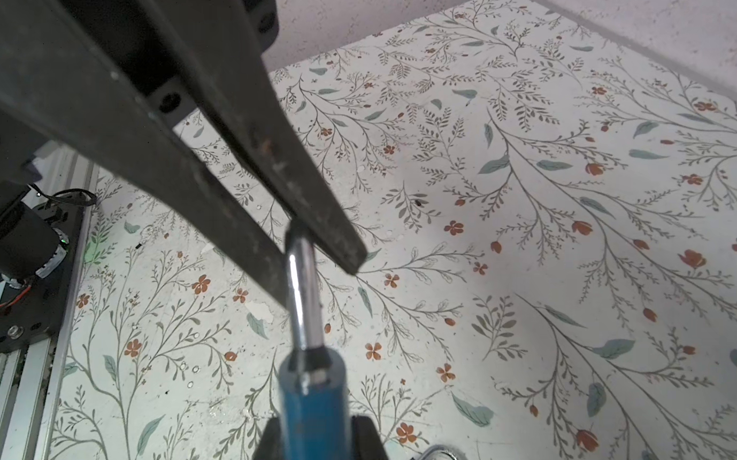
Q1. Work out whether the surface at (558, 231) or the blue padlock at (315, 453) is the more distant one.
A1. That's the surface at (558, 231).

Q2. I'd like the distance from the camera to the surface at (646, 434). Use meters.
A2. 0.246 metres or so.

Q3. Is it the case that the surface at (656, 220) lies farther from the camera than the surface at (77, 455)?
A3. Yes.

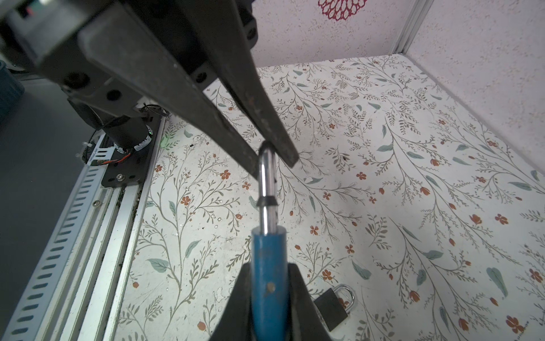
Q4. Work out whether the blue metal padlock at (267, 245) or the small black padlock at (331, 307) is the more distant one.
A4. That's the small black padlock.

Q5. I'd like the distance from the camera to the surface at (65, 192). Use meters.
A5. 0.330 metres or so.

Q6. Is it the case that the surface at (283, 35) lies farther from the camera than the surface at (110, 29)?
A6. Yes.

